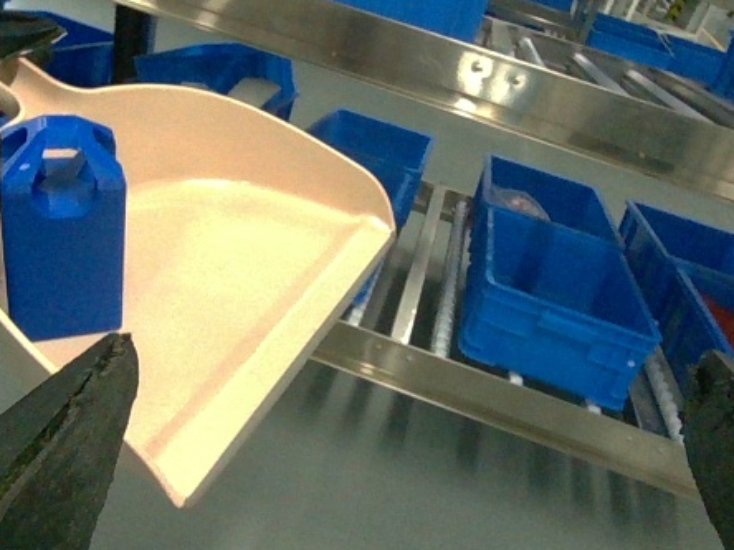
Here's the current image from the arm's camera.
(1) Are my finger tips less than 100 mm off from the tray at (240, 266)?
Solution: no
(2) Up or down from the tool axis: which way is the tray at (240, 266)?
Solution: down
